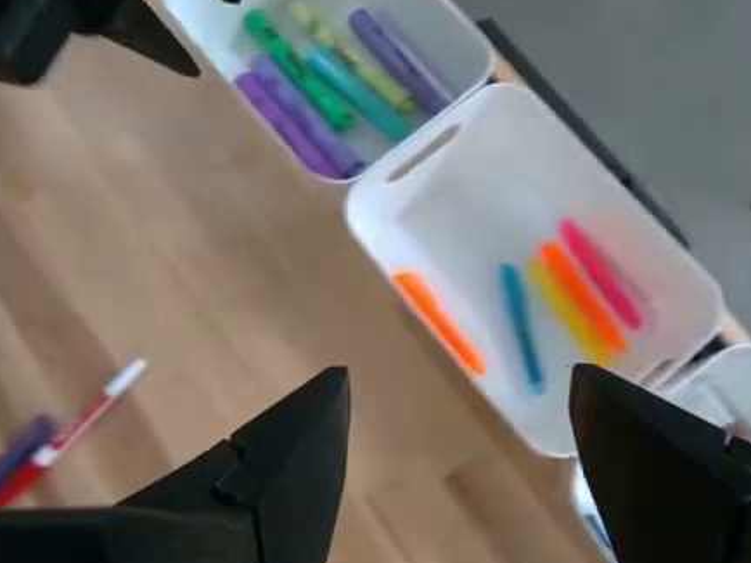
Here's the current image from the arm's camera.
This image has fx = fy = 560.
Q: Would a rule saying the gripper must be to the left of the green marker near (x=331, y=106), in the camera's view, be satisfied?
A: no
Q: To stop the teal marker near (x=327, y=66) from being pushed sideways into the red marker near (x=589, y=257), which side of the teal marker near (x=327, y=66) should a stopper go on, left or right, as the camera sees it?
A: right
Q: Quick one, camera's view: which side of the green marker near (x=331, y=106) is closer to the gripper, right or left?
A: right
Q: Suppose this photo were printed on window glass so it reads correctly from indoors. Seen from outdoors, is the yellow marker near (x=301, y=11) to the right or left of the red marker near (x=589, y=257)?
A: right
